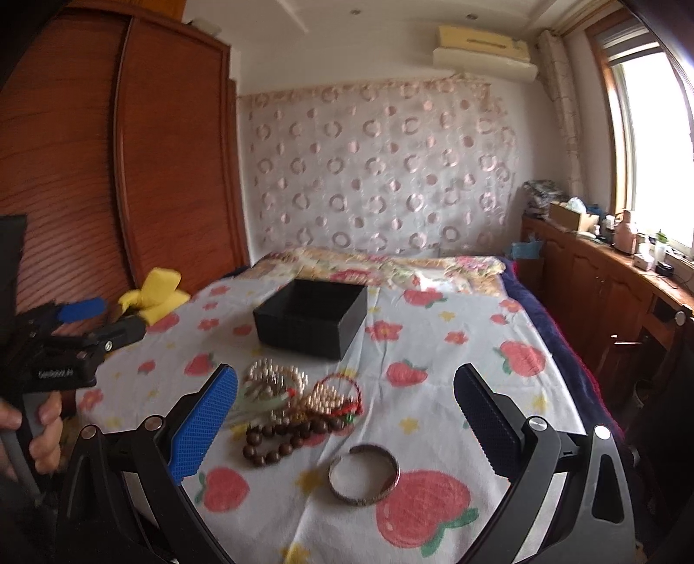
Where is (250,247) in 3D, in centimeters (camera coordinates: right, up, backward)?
(-93.9, 44.1, -248.6)

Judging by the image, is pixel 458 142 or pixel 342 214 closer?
pixel 458 142

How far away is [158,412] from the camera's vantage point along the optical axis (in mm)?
242

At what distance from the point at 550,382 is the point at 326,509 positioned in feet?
0.972

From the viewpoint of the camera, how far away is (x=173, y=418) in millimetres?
68

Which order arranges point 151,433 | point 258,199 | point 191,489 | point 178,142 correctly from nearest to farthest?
point 151,433, point 191,489, point 178,142, point 258,199

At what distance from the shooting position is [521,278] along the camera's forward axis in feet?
5.202

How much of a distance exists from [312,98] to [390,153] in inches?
32.87

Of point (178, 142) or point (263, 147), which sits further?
point (263, 147)

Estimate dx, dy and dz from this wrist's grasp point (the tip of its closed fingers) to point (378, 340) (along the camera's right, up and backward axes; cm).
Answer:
(4.5, -3.1, -24.5)

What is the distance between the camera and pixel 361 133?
6.161ft

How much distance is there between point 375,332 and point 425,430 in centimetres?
18.4

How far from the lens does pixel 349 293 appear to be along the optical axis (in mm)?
419

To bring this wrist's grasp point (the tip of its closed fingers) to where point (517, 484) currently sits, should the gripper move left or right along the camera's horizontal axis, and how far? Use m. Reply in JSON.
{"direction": "right", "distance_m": 0.039}

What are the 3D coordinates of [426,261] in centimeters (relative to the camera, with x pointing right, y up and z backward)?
(44.8, 17.3, -144.0)

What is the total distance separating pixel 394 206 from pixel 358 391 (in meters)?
2.029

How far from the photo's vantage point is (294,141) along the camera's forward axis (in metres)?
1.994

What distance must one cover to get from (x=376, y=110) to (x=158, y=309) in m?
2.033

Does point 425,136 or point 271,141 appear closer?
point 425,136

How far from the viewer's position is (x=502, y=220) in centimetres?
189.4

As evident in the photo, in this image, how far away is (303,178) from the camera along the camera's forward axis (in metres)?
2.124

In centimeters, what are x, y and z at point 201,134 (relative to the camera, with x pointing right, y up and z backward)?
(-70.8, 77.7, -100.3)

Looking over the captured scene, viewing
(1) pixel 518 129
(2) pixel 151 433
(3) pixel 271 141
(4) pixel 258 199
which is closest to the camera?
(2) pixel 151 433

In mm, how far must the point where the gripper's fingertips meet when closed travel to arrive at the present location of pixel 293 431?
141

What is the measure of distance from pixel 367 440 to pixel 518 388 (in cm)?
19.2

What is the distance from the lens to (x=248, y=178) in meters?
2.199

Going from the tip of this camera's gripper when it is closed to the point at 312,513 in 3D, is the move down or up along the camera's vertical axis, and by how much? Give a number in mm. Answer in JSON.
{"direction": "down", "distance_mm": 137}
